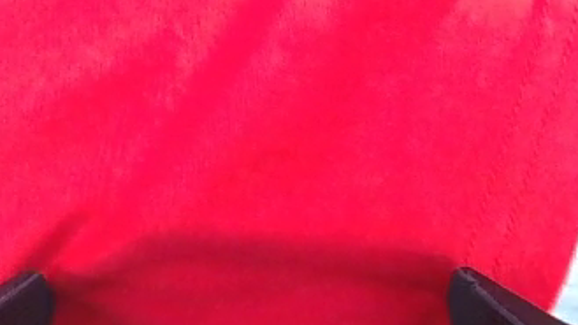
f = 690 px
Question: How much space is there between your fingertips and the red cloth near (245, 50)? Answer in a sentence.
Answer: The straight-line distance between the gripper tips and the red cloth near (245, 50) is 50 millimetres.

